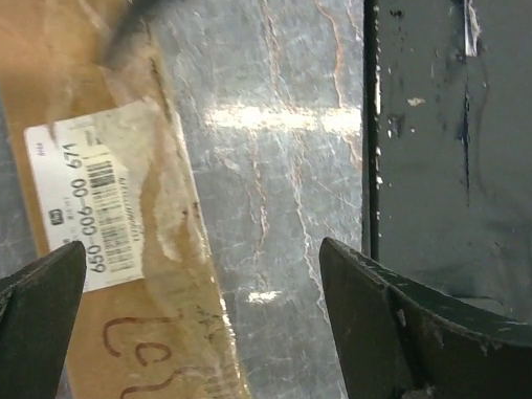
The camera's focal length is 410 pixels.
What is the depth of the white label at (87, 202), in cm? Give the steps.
Physical size ~ 7.4 cm
Edge pixels: (69, 120), (107, 286)
Size in the image = sqrt((107 - 69)**2 + (286 - 120)**2) = 170 px
Distance = focal length * physical size / size in the image = 410 * 7.4 / 170 = 17.8 cm
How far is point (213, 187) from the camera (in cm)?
25.5
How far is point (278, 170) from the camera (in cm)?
25.9
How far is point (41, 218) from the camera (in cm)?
17.6
